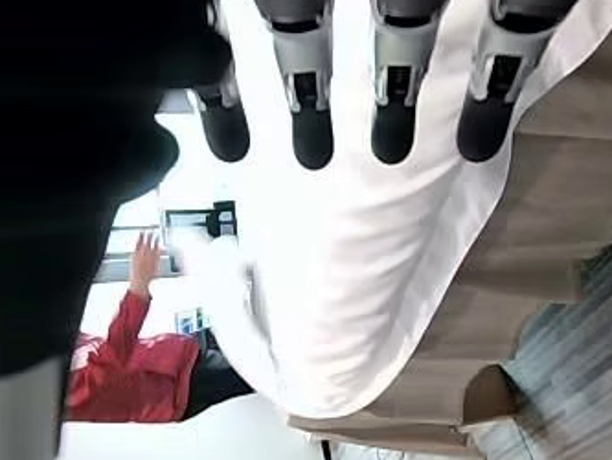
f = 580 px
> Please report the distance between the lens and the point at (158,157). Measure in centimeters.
7.5 centimeters
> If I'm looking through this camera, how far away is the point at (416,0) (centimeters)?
11.1 centimeters
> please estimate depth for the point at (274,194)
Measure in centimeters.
53.0 centimeters
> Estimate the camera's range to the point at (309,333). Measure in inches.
26.7 inches
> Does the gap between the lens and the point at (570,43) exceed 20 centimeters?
yes
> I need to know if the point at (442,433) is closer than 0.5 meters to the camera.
no
